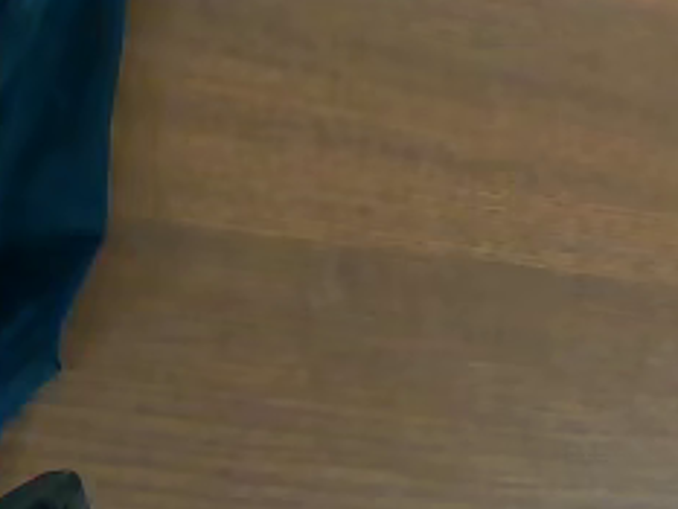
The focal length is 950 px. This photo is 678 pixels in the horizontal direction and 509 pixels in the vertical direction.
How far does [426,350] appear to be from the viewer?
370 millimetres

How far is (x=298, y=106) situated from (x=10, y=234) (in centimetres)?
10.9

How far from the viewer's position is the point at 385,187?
0.376 meters

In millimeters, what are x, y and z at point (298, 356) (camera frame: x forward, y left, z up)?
(367, 13, -37)

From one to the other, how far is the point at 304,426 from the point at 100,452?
6.9cm

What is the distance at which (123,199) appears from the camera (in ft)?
1.213

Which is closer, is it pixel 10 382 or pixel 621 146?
pixel 10 382

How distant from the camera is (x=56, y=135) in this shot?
0.348 meters

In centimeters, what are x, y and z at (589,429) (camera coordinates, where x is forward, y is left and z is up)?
(37.0, -9.9, -7.0)

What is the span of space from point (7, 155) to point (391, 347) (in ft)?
0.481

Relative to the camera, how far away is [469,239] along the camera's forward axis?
376mm

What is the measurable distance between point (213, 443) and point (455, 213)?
0.122 m

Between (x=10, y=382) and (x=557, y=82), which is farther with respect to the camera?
(x=557, y=82)

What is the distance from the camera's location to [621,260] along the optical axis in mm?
378

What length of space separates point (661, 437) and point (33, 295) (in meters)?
0.236

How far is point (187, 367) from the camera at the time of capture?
36.5 centimetres

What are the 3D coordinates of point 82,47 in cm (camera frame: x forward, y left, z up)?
(35.1, 8.6, 7.2)

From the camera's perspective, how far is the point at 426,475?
365 mm

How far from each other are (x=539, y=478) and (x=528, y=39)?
0.586ft

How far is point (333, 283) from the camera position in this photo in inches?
14.61
